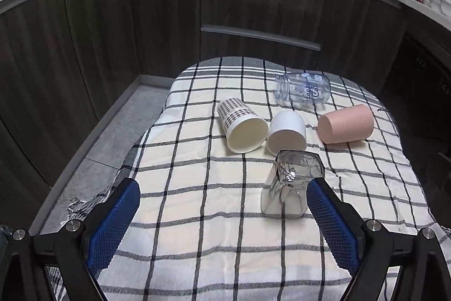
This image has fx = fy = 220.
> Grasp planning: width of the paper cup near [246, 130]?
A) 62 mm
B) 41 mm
A
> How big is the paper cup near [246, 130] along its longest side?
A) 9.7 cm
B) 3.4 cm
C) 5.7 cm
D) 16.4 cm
A
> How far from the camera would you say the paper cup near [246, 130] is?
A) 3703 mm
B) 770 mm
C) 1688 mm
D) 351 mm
D
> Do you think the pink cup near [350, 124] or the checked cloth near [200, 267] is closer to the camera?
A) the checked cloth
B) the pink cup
A
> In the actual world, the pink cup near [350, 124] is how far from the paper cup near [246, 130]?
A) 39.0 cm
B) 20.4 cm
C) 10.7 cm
B
